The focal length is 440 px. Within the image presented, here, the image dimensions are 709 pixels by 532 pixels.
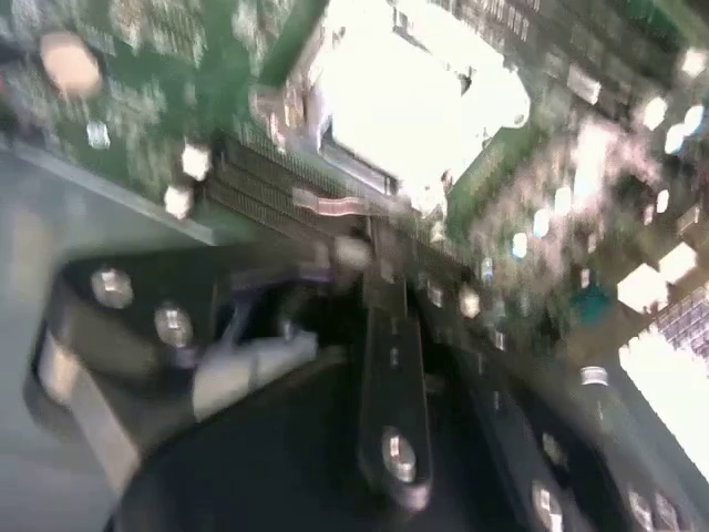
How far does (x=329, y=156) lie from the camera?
0.192 meters

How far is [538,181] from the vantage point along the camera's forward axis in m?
0.207

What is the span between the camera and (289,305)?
0.108 m

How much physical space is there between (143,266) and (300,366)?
3.5cm

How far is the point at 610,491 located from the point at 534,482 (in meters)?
0.023

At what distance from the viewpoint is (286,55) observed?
0.170 meters

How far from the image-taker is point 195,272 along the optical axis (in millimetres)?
86

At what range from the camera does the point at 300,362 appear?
0.276 feet

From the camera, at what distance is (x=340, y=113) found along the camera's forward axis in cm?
17.7

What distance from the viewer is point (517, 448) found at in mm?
75

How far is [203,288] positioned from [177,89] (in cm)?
12.5

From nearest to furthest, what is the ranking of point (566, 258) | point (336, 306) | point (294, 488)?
1. point (294, 488)
2. point (336, 306)
3. point (566, 258)

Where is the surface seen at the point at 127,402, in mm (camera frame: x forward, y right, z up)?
(68, -35, -22)

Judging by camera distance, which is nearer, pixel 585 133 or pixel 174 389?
pixel 174 389

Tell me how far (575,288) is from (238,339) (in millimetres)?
212

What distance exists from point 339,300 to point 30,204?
13.8 cm

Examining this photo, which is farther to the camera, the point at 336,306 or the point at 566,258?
the point at 566,258

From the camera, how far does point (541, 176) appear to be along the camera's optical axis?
0.672ft

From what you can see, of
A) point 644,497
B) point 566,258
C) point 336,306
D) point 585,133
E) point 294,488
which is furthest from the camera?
point 566,258

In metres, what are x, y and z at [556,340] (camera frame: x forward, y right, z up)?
(0.251, 0.117, -0.045)

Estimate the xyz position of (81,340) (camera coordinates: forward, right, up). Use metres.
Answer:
(0.069, -0.043, -0.012)

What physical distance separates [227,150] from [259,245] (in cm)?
9.9

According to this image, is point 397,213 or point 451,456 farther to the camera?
point 397,213
